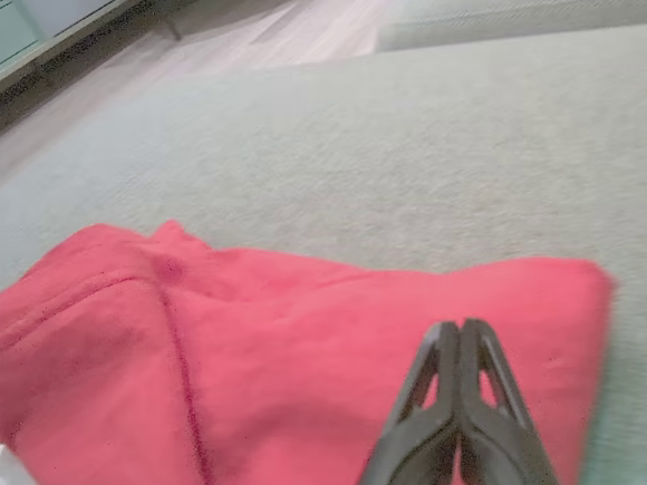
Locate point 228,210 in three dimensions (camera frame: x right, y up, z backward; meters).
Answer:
(-0.049, 0.017, -0.317)

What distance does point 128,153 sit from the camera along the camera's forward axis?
1.494ft

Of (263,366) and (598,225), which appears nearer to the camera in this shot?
(263,366)

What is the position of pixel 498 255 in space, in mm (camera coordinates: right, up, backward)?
(66, -5, -203)

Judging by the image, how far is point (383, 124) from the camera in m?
0.324

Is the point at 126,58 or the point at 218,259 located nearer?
the point at 218,259

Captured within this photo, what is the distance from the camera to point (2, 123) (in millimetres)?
2289

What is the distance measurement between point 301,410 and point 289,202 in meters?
0.168

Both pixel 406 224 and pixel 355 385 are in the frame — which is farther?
pixel 406 224

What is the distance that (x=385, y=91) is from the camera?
364 millimetres

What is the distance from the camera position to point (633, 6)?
1.508ft

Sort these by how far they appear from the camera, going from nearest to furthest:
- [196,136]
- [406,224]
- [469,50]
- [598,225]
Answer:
[598,225]
[406,224]
[469,50]
[196,136]

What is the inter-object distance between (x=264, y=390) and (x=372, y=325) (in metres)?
0.032

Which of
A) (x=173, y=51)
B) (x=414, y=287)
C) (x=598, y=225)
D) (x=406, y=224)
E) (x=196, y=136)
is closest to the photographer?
(x=414, y=287)

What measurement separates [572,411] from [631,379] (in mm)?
32

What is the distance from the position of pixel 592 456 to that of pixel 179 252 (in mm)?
177

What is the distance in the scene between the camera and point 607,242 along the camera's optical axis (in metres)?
0.184

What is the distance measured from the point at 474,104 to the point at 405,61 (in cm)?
11.4

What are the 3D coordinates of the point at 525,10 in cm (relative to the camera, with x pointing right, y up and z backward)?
(19.2, 22.4, -51.9)

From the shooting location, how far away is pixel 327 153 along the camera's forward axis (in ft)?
1.057

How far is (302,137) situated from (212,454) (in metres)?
0.238

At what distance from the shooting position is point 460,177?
9.84 inches

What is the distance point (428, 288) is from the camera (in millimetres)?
156
